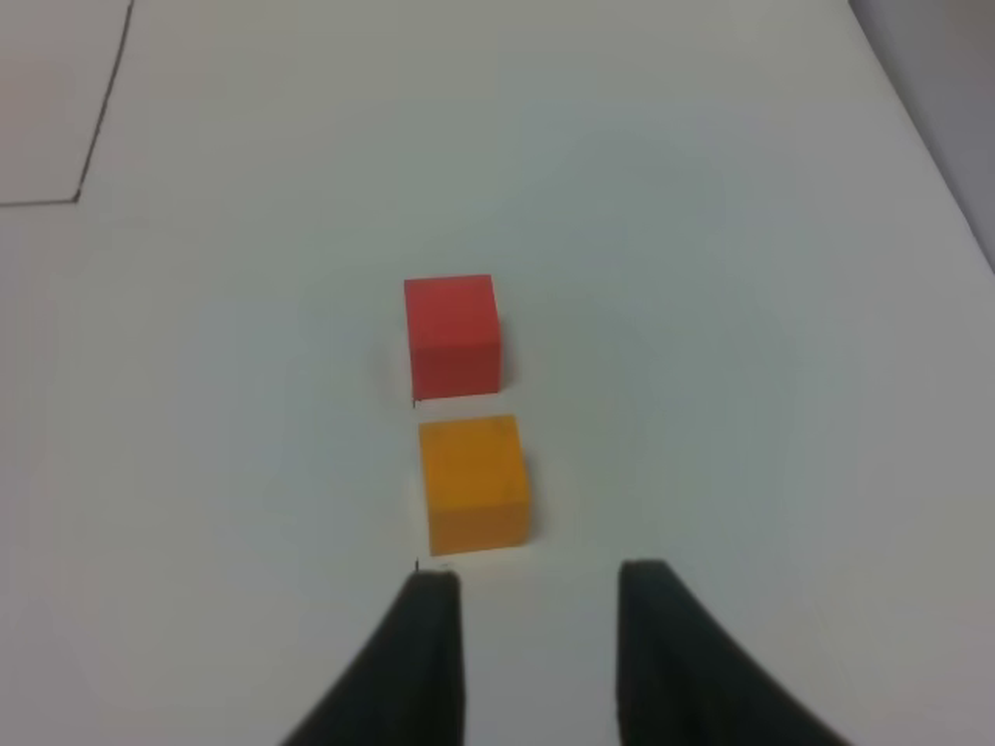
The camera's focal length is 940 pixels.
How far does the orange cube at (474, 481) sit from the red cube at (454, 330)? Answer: The 3D distance between the red cube at (454, 330) and the orange cube at (474, 481) comes to 7.4 centimetres.
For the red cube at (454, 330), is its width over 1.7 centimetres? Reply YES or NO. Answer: YES
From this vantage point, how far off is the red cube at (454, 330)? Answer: The red cube at (454, 330) has a depth from the camera of 40.4 centimetres.
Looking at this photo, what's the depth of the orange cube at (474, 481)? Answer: The distance from the camera to the orange cube at (474, 481) is 36.1 centimetres.
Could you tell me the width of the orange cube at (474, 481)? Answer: A grasp on the orange cube at (474, 481) requires a jaw opening of about 4.0 centimetres.
